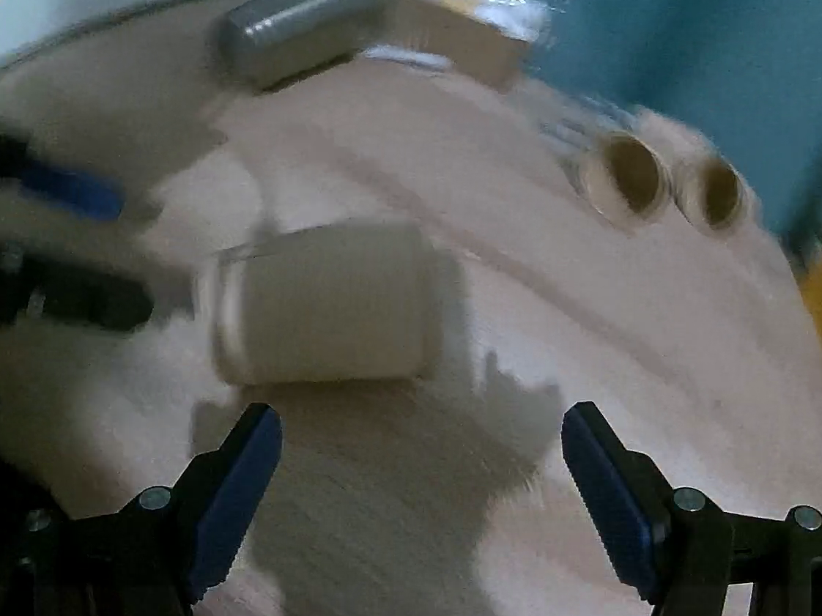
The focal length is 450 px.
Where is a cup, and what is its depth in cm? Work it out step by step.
Location: (326, 313)
Edge pixels: (313, 226), (321, 383)
Apparent size = sqrt((321 - 313)^2 + (383 - 226)^2) = 157 px
True size: about 5.7 cm
Depth = focal length * true size / apparent size = 450 * 5.7 / 157 = 16.3 cm
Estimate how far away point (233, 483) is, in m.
0.080
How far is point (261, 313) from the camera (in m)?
0.147
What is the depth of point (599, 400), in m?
0.224
